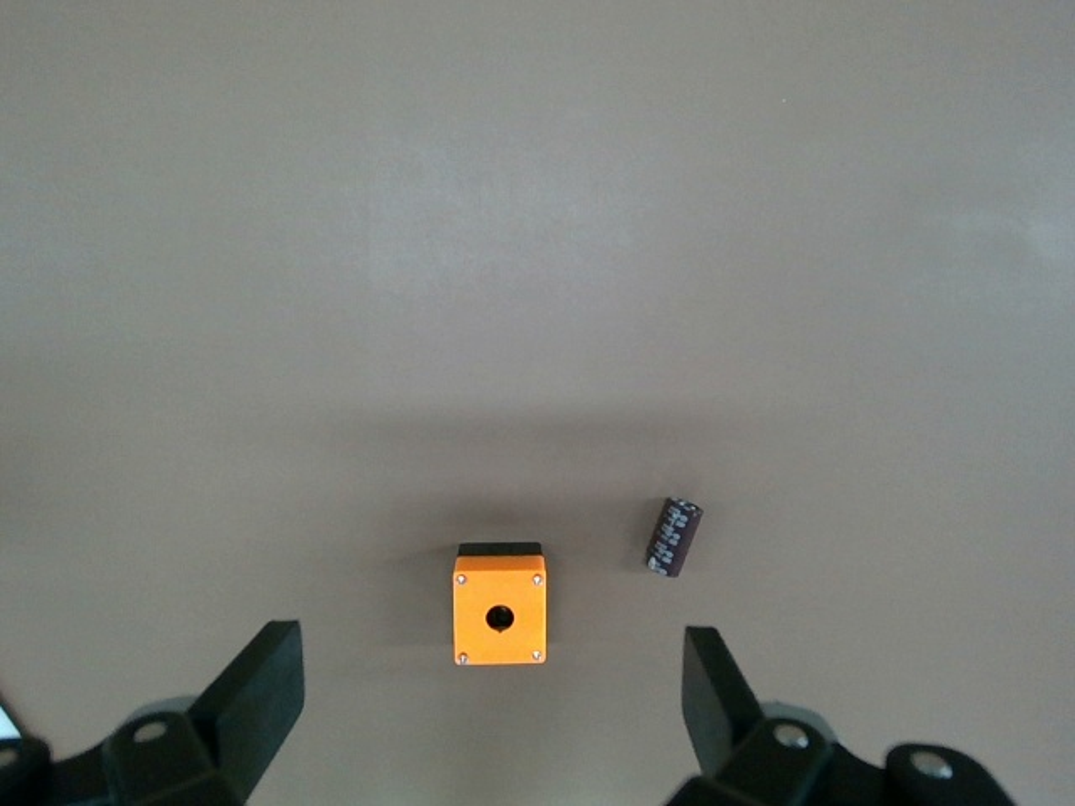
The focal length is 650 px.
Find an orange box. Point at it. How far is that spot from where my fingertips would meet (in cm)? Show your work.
Where the fingertips would meet: pixel (498, 642), depth ≈ 16.4 cm
Orange box: pixel (498, 580), depth ≈ 50.2 cm
Ahead = object depth − fingertip depth = 50.2 − 16.4 = 33.8 cm
Right of the fingertips ≈ -2.3 cm
Down from the fingertips ≈ 7.5 cm
Total distance = √(ahead² + right² + down²) = √(33.8² + (-2.3)² + 7.5²) = 34.7 cm
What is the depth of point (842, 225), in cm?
53.5
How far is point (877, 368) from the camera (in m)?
0.554
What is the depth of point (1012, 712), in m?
0.609
